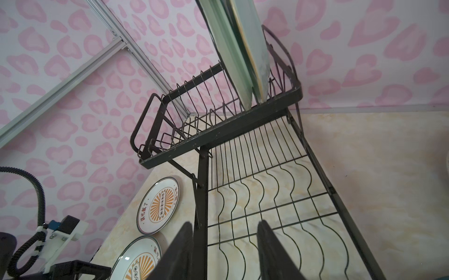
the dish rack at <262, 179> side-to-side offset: right by 10.2 cm
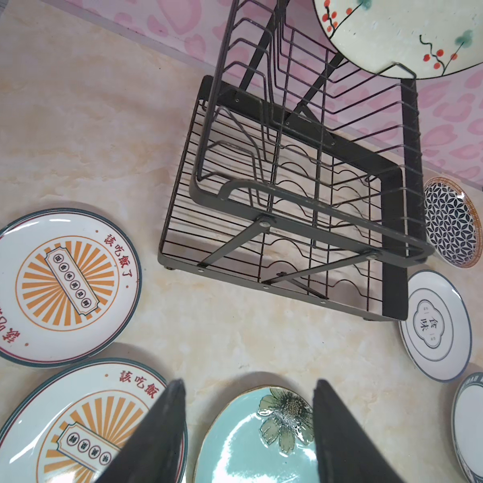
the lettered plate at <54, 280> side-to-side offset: left by 24.0 cm
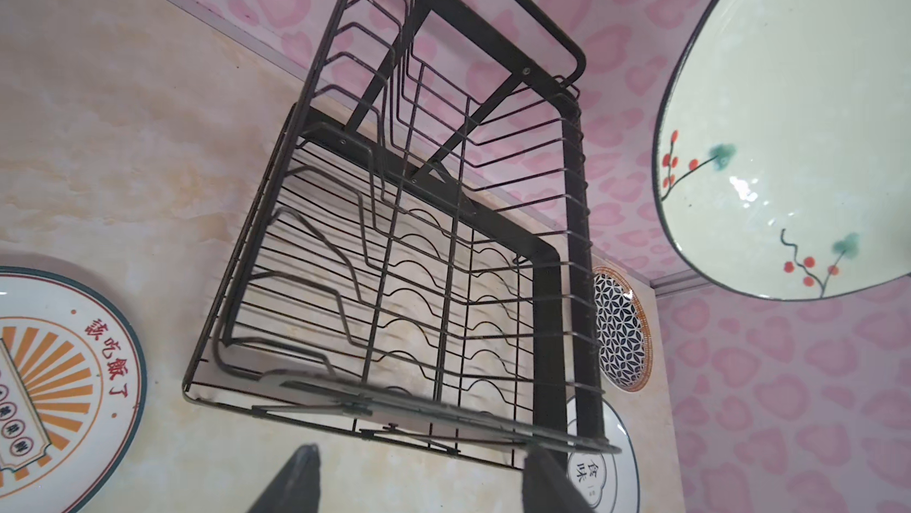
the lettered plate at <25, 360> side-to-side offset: left by 28.4 cm
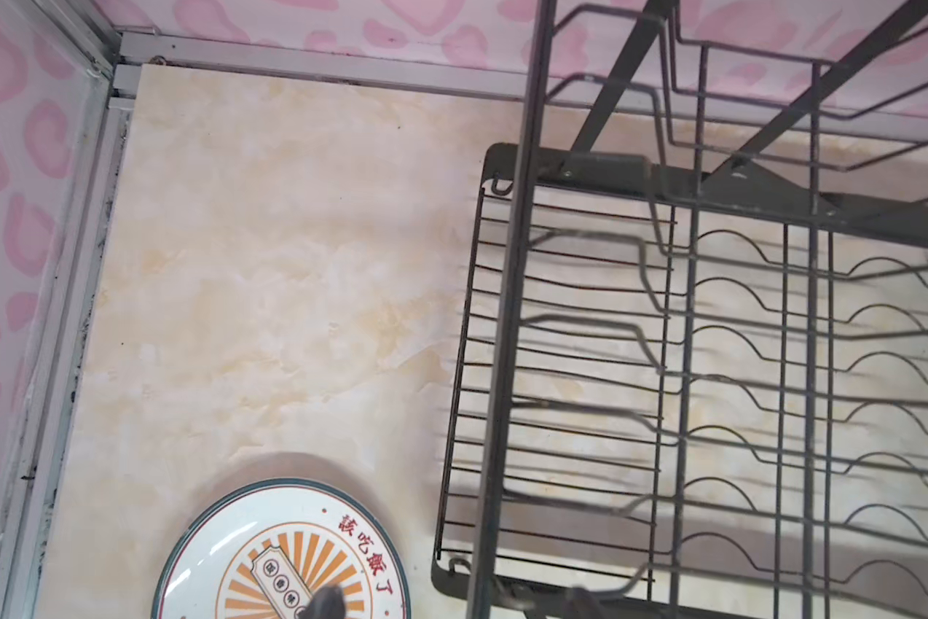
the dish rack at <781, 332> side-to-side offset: right by 26.0 cm
